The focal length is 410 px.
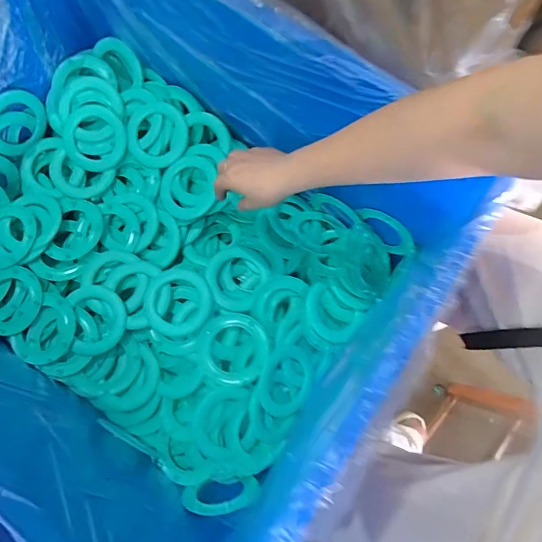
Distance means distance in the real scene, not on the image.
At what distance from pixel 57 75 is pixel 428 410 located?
3.321 feet

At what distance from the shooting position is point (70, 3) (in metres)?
0.64

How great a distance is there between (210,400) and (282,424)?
0.385ft

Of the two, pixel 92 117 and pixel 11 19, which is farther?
pixel 92 117

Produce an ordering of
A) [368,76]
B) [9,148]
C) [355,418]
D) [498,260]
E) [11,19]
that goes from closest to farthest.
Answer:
[355,418] → [368,76] → [498,260] → [11,19] → [9,148]

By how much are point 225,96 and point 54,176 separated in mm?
325

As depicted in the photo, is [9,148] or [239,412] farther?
[9,148]

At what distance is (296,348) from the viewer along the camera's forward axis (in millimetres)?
623

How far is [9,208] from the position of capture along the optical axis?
68.1cm

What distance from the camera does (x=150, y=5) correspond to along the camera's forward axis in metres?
0.55

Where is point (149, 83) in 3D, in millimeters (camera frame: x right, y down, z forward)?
(-205, -317, 691)

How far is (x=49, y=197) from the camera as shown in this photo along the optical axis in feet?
2.26

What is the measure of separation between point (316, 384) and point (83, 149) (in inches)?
21.76

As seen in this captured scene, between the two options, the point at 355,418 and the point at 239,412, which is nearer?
the point at 355,418

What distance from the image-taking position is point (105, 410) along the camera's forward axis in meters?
0.65

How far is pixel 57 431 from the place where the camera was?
485 mm

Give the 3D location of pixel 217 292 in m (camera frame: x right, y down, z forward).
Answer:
(-0.084, 0.034, 0.648)

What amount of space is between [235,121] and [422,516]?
0.58 metres

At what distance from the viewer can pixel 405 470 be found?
1.579 ft

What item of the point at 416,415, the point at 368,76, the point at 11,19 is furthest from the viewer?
the point at 416,415

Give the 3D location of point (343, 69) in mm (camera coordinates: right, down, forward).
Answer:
(77, -215, 436)

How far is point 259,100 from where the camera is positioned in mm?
566

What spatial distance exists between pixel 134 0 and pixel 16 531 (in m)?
0.63
